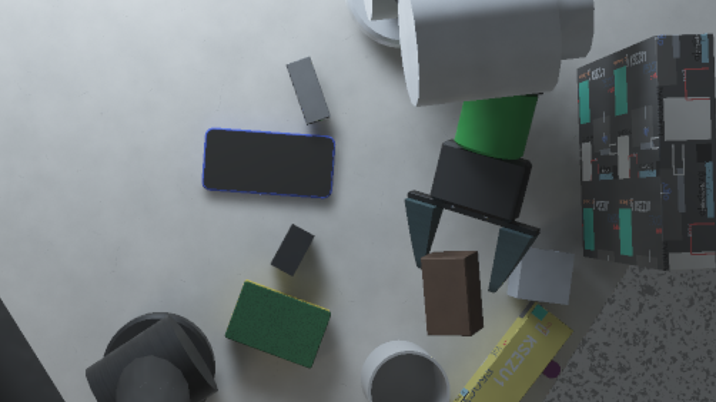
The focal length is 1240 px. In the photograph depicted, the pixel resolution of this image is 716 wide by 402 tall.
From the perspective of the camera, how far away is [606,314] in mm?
2189

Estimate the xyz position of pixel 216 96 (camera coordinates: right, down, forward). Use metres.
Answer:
(-0.154, -0.114, 1.338)

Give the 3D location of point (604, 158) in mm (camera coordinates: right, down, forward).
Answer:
(249, -43, 1271)

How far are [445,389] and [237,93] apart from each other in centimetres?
38.6

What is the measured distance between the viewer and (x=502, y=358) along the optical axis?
1323 millimetres

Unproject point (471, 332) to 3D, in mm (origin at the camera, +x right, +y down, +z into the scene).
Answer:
(108, 126, 1189)

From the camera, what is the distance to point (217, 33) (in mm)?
1338

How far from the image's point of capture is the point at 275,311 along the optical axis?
131.1 cm

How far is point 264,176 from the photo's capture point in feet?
4.37

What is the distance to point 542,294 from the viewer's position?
1.31 m

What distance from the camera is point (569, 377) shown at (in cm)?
218.4

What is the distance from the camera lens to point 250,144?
1.33 m

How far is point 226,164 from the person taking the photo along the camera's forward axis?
133.0 centimetres
